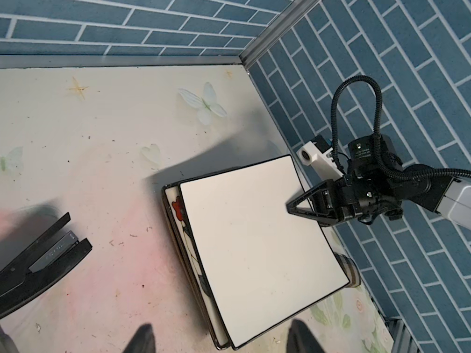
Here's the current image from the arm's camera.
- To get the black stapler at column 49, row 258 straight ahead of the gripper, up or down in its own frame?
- down
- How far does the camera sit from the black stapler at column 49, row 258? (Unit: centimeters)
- 31.7 cm
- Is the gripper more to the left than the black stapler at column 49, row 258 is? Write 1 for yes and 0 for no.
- 0
